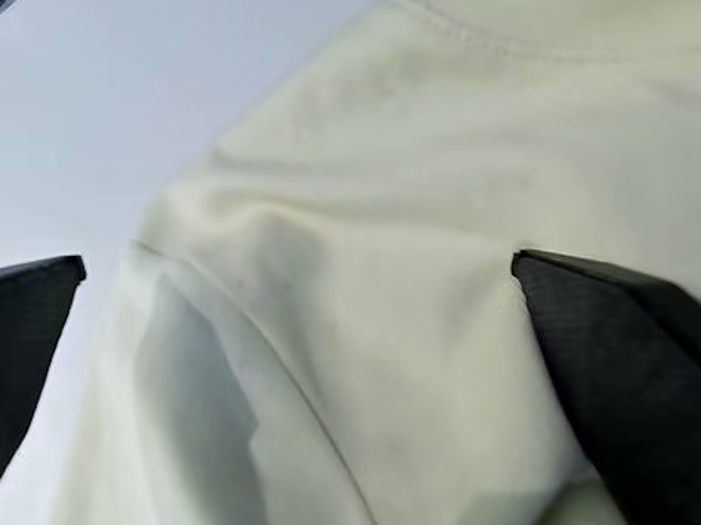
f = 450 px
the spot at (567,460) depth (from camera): 75mm
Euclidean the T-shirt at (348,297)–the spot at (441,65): 84mm
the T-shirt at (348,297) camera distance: 102mm
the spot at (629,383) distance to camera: 65mm
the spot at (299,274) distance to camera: 107mm
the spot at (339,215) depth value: 112mm
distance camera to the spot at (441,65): 140mm
